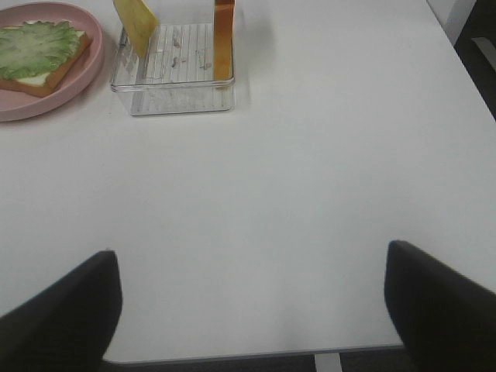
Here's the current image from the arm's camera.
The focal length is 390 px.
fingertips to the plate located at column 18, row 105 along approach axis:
35 cm
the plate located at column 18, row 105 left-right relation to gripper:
left
